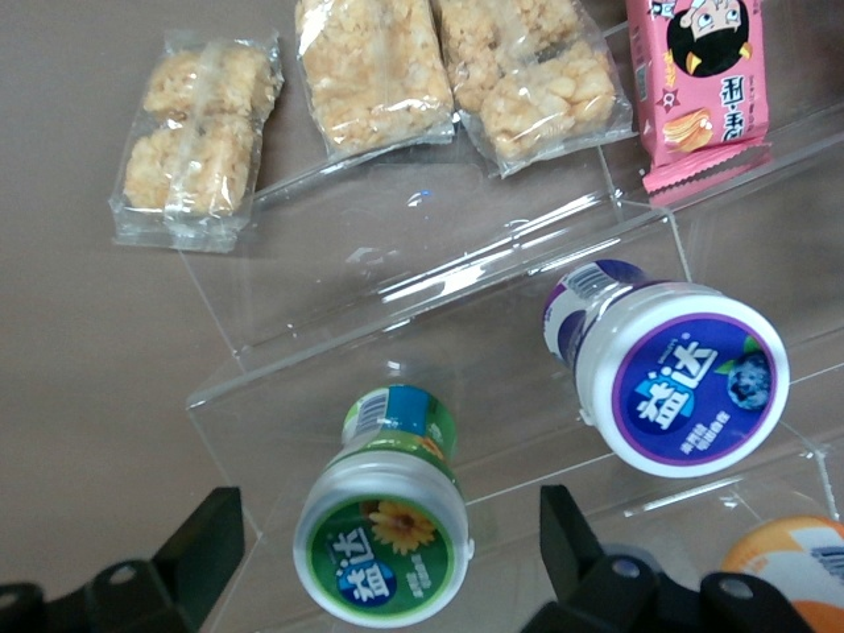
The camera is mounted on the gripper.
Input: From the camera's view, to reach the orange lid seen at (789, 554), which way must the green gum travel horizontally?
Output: Right
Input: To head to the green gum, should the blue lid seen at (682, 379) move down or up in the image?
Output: Down
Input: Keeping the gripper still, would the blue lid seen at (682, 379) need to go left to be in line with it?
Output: Yes
